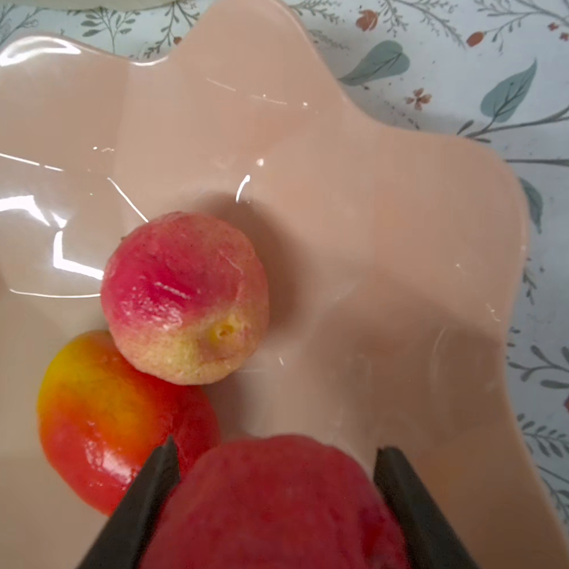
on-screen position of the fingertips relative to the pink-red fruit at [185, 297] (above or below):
below
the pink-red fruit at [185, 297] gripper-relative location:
3 centimetres left, then 2 centimetres up, then 4 centimetres forward
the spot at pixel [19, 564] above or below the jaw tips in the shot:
below
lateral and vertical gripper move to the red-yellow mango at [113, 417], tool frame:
6 centimetres left, then 2 centimetres down
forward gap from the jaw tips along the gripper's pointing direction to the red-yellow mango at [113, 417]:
3 centimetres
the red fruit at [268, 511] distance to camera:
6 centimetres
